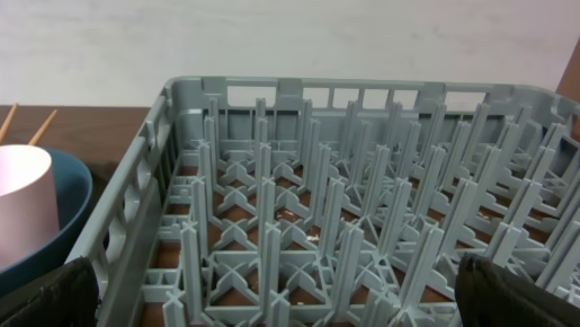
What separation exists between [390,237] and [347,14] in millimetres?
383

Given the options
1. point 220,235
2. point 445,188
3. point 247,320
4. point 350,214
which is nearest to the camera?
point 247,320

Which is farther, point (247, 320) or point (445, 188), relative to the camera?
point (445, 188)

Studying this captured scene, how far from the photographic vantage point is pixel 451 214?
0.316 m

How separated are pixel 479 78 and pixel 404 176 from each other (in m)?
0.322

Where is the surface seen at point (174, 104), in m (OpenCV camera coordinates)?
(-0.133, -0.068, 0.409)

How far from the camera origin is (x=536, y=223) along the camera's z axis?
0.390 metres

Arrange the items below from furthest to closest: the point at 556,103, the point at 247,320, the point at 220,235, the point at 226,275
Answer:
the point at 556,103, the point at 220,235, the point at 226,275, the point at 247,320

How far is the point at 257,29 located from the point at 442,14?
29.1cm

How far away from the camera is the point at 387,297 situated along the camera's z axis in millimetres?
284

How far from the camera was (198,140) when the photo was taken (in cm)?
45.0

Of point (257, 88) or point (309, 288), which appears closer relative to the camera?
point (309, 288)

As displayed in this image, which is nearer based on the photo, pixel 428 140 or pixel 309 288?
pixel 309 288

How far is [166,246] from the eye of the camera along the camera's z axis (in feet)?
1.082

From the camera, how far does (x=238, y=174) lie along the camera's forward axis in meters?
0.415

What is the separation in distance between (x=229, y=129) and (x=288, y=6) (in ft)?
0.758

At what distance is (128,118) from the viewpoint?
21.69 inches

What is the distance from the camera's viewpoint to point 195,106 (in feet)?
1.428

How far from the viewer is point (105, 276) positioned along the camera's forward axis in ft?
0.702

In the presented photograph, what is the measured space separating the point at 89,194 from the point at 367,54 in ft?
1.530

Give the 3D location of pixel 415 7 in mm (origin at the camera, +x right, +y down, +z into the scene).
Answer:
(194, -242, 571)

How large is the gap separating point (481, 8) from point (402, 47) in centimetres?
13.1

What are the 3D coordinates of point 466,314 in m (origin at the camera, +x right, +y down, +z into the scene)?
(0.044, 0.038, 0.095)
